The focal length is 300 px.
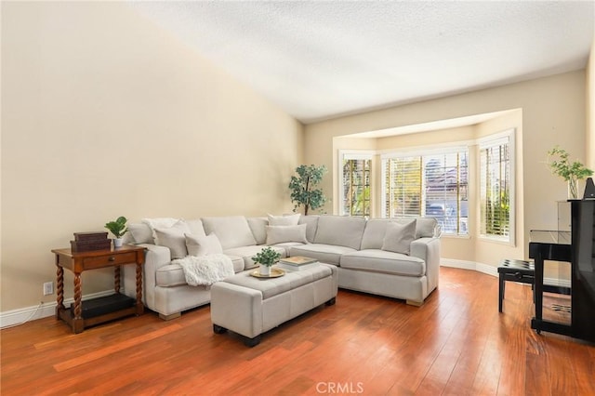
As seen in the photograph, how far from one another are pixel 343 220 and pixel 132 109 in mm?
3283

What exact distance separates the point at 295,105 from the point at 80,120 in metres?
3.52

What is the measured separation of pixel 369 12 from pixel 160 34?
2763mm

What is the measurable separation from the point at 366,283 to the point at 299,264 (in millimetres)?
1029

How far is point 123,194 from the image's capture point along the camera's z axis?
3744 mm

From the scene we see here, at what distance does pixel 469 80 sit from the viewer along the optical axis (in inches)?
167

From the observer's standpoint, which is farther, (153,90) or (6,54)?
(153,90)

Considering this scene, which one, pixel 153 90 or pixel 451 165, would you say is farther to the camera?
pixel 451 165

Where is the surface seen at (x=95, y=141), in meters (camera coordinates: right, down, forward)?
(-2.33, -0.65, 3.51)

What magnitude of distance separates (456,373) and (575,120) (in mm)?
3738

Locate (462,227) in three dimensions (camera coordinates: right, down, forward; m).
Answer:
(2.88, 0.51, 5.31)

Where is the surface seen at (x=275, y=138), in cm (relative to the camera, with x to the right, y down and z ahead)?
(-43, -115, 593)

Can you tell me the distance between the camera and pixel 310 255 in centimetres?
427

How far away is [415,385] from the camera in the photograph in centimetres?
195

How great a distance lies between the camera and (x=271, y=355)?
91.4 inches

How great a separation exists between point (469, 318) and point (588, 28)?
10.5 feet

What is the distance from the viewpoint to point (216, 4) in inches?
138

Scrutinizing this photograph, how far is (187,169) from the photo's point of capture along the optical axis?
4.46 m

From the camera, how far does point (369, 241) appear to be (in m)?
4.28

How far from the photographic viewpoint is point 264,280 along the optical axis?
2758 mm

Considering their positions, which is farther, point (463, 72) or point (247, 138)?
point (247, 138)

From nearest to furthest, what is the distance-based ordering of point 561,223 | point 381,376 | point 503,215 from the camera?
point 381,376, point 561,223, point 503,215

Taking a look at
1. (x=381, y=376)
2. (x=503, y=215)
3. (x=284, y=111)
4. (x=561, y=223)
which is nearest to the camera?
(x=381, y=376)
